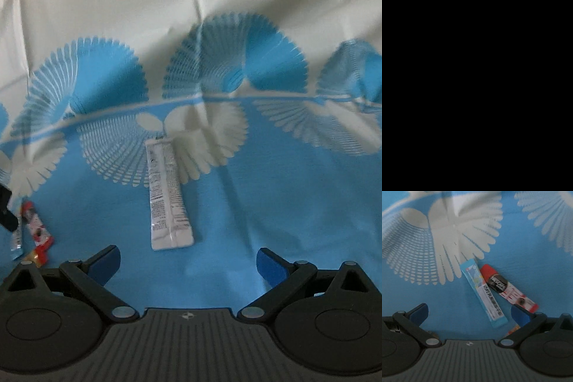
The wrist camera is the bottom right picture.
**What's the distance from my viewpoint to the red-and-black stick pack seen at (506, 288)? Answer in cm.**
About 17.1cm.

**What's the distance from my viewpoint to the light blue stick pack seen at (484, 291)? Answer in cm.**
About 17.6cm.

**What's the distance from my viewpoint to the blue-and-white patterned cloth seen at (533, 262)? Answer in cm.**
About 16.8cm.

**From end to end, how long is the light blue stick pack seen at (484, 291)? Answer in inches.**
About 4.2in.

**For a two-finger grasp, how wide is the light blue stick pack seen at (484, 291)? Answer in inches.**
About 0.8in.

